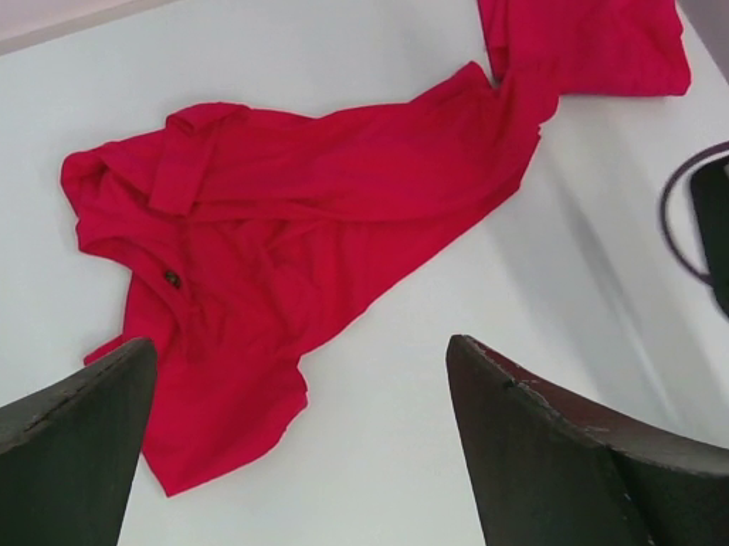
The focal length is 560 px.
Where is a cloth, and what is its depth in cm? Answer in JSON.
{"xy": [260, 227], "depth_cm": 57.1}
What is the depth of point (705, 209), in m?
0.383
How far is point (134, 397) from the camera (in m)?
0.129
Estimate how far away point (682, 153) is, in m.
0.623
